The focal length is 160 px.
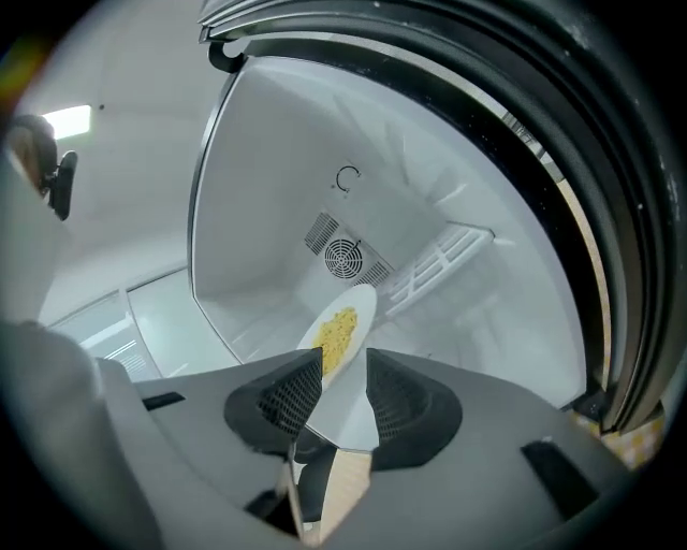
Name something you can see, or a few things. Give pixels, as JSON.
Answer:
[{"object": "plate", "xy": [364, 308]}]

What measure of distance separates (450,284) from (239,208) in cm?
35.5

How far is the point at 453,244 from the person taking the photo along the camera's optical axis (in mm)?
125

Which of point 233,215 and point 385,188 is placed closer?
point 233,215

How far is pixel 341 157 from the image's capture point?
9.91 inches

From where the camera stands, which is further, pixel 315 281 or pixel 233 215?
pixel 315 281

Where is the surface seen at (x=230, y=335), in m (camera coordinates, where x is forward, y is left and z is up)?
(0.254, 0.209, -0.118)

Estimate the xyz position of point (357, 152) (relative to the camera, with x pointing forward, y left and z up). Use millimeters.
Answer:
(219, -23, 186)

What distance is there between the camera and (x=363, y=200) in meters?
0.27

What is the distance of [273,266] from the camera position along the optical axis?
0.40 metres

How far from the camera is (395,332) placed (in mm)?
327

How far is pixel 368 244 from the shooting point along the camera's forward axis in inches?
11.44

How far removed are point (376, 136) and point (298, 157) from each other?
0.486 ft

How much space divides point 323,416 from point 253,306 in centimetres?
26.2

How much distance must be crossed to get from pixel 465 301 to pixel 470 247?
21.4 cm

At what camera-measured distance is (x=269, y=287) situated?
378 millimetres

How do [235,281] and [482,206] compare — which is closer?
[482,206]

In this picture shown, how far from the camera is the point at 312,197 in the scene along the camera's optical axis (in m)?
0.30
